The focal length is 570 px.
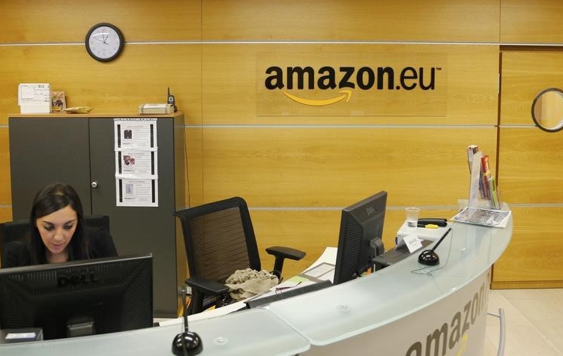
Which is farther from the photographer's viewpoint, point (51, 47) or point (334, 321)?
point (51, 47)

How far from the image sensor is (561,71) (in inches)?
192

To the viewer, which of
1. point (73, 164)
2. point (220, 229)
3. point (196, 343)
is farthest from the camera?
point (73, 164)

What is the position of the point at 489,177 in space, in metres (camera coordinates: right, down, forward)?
(1.22, 0.00, 3.35)

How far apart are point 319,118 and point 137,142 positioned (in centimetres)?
151

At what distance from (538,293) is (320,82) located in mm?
2621

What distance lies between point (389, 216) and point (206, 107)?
1.81 meters

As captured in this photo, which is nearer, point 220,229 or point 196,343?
point 196,343

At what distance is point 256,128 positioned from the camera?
479cm

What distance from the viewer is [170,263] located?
14.3ft

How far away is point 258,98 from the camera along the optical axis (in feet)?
15.6

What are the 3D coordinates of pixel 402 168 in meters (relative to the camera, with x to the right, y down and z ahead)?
(1.03, -0.08, 4.86)

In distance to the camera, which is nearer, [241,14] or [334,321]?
[334,321]

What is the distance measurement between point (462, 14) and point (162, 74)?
2.54m

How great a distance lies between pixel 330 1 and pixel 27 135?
2629mm

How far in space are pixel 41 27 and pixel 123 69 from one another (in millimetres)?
750

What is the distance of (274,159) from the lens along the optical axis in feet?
15.8

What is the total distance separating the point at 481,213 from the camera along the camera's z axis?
3.19m

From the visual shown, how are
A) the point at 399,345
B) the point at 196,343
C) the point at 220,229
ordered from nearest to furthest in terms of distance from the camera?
the point at 196,343 → the point at 399,345 → the point at 220,229

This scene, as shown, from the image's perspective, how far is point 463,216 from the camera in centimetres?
314

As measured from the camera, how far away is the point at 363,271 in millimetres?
2600

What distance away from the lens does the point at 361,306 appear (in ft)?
5.61

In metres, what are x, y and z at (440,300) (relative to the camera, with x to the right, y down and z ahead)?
(0.53, 0.41, 1.91)
